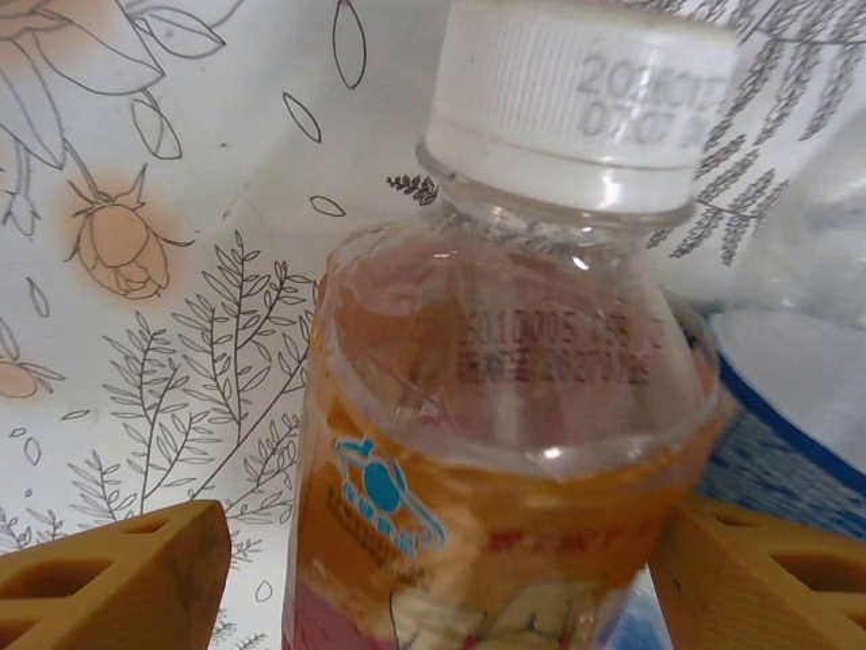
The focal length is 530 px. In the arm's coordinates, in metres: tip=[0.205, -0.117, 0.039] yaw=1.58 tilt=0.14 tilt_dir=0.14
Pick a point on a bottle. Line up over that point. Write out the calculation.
Bottle: pixel (509, 409)
Where the gripper would land: (433, 401)
Offset right in the image ≈ 0.009 m
Offset up in the image ≈ 0.037 m
Image right, in the arm's axes = (cos(yaw), sin(yaw)) = (cos(1.58), sin(1.58)) = (-0.009, 1.000)
Image up, in the arm's axes = (-sin(yaw), cos(yaw)) = (-1.000, -0.009)
Move = offset right × image right + offset up × image up = 0.009 × (-0.009, 1.000) + 0.037 × (-1.000, -0.009) = (-0.037, 0.009) m
New position = tip + move = (0.205, -0.117) + (-0.037, 0.009) = (0.168, -0.108) m
Length of the move = √((-0.037)² + 0.009²) = 0.038 m
Lined up already (within 0.02 m)? 0.038 ≥ 0.02, so no
